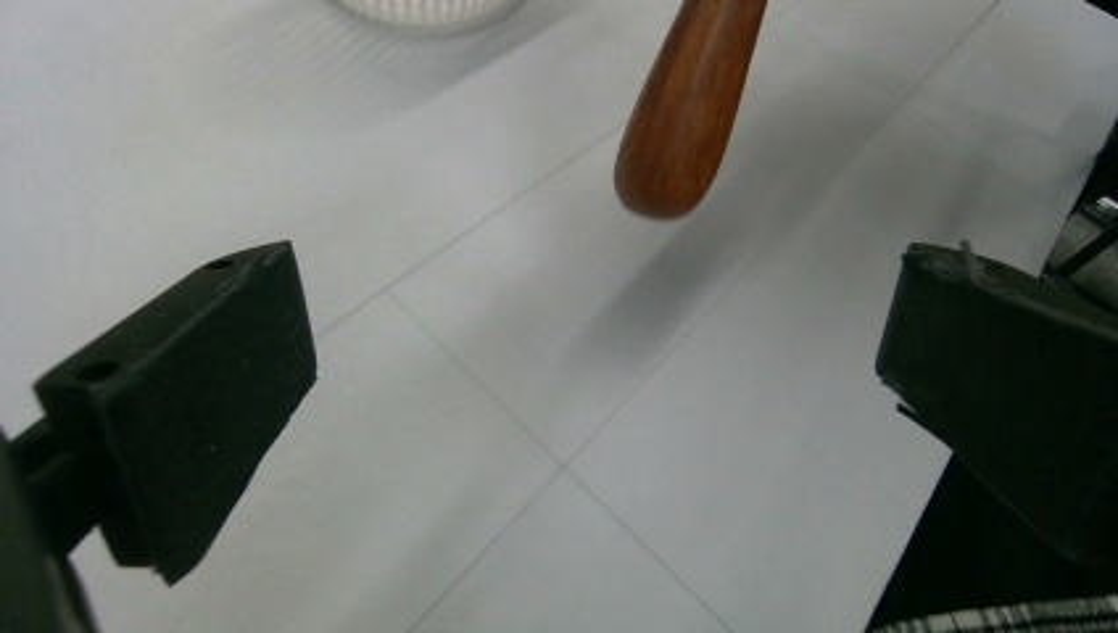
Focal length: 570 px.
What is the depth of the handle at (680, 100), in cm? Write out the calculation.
True size ≈ 2.7 cm
Endpoints: (644, 88), (735, 118)
Size in the image = √((735 − 644)² + (118 − 88)²) = 96 px
Depth = focal length × true size / size in the image = 570 × 2.7 / 96 = 16.0 cm
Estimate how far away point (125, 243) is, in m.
0.203
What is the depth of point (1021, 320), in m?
0.066
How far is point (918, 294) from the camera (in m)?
0.078
